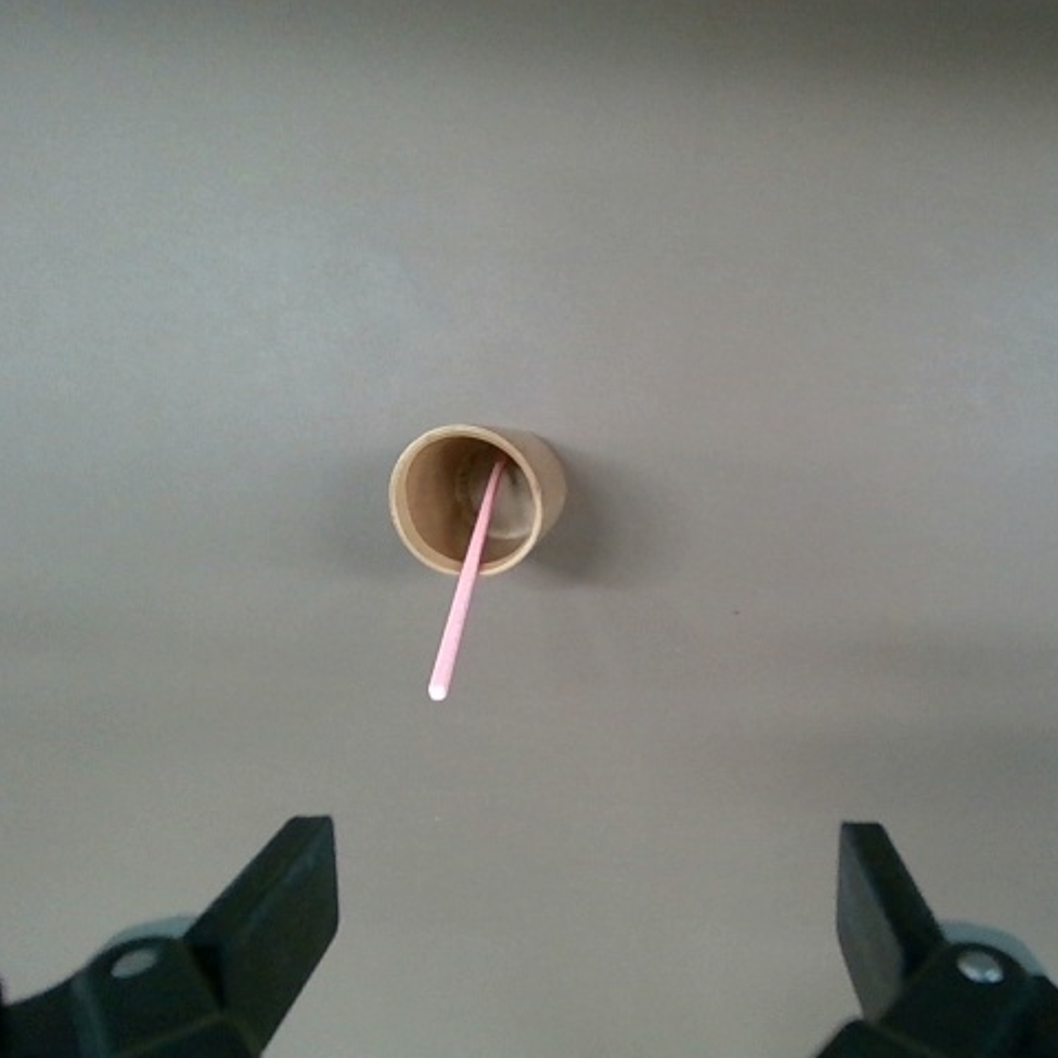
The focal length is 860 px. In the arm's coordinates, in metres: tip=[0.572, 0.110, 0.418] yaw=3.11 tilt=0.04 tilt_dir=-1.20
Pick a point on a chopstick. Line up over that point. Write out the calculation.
Chopstick: at (462, 606)
Where the gripper would land: (640, 569)
Error right in the picture ≈ -0.087 m
Error up in the picture ≈ 0.001 m
Picture right, in the arm's axes = (cos(yaw), sin(yaw)) = (cos(3.11), sin(3.11)) = (-1.000, 0.032)
Picture up, in the arm's axes = (-sin(yaw), cos(yaw)) = (-0.032, -1.000)
Move = error right × picture right + error up × picture up = -0.087 × (-1.000, 0.032) + 0.001 × (-0.032, -1.000) = (0.087, -0.004) m
Goal = tip + move = (0.572, 0.110) + (0.087, -0.004) = (0.659, 0.106) m
Length of the move = √(0.087² + (-0.004)²) = 0.087 m
Lined up before moving (within 0.02 m)? 0.087 ≥ 0.02, so no
